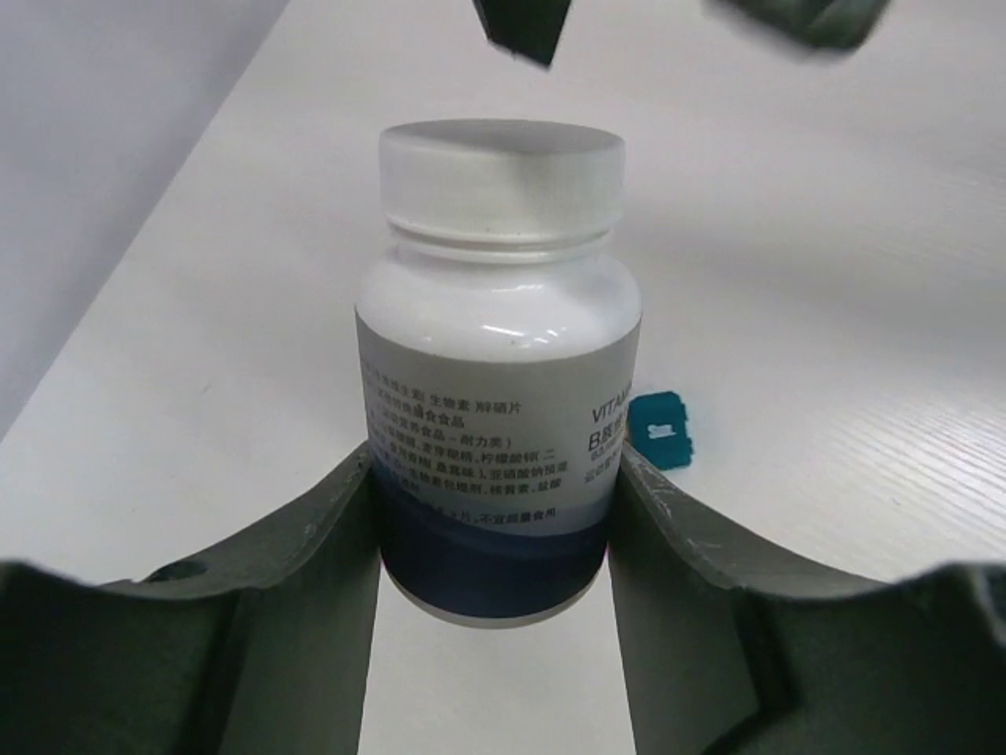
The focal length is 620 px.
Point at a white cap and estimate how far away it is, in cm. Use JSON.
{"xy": [483, 181], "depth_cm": 8.1}
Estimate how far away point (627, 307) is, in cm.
9.9
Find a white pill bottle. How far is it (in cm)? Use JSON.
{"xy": [497, 313], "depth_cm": 8.7}
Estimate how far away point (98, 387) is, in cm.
50.8
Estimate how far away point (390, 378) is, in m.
0.098
